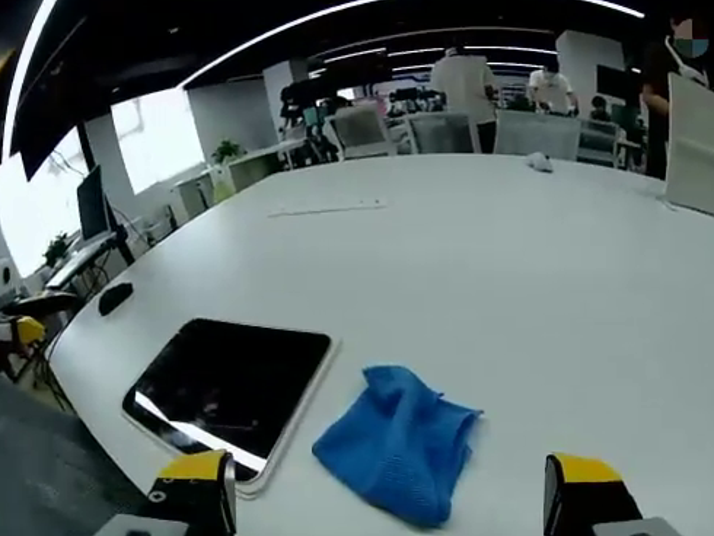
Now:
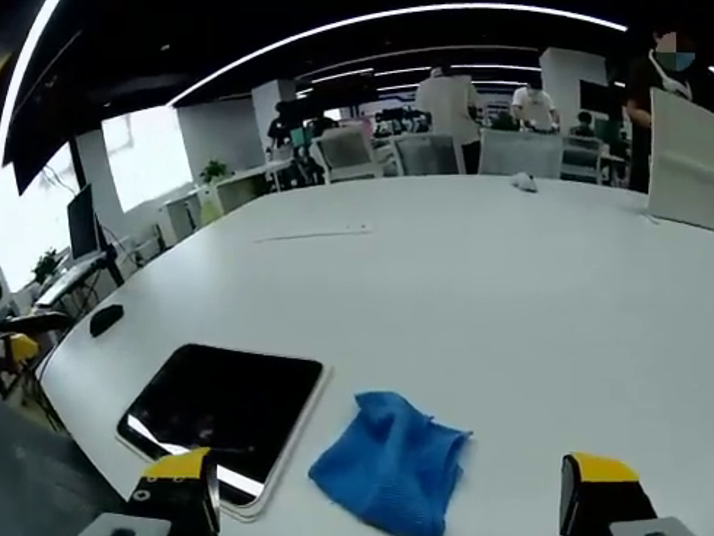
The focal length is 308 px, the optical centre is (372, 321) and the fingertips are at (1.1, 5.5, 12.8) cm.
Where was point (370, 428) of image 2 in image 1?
[378, 404]
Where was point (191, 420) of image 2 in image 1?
[197, 393]
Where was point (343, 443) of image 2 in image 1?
[349, 418]
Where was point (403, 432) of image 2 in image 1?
[411, 408]
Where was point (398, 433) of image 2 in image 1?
[406, 409]
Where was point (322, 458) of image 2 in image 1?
[327, 433]
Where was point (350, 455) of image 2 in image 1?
[356, 430]
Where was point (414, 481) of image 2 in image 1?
[421, 459]
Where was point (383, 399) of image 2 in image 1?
[392, 374]
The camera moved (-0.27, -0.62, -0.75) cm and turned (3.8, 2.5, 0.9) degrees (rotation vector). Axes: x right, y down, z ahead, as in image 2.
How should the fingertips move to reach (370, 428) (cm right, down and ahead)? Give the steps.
In image 1: (378, 404)
Lens distortion: small
Without the rotation = (378, 404) rotated by (-3.8, -2.5, -0.9) degrees = (366, 426)
Disparity in x = 366 - 370 = -4 px, too small to triangulate
Depth by eye ≈ 20.7 cm
Right of the camera ≈ -0.1 cm
Down from the camera ≈ 7.6 cm
From the fingertips = (right, down, depth) - fingertips = (-0.1, 7.6, 20.7) - (1.1, 5.5, 12.8) = (-1.2, 2.1, 7.9) cm
Between the fingers? no
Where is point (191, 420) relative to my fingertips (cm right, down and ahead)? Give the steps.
In image 1: (197, 393)
Lens distortion: too large to triangulate
Depth by eye ≈ 24.8 cm
Right of the camera ≈ -17.4 cm
Down from the camera ≈ 9.5 cm
From the fingertips = (right, down, depth) - fingertips = (-17.4, 9.5, 24.8) - (1.1, 5.5, 12.8) = (-18.5, 4.0, 12.0) cm
Between the fingers? no
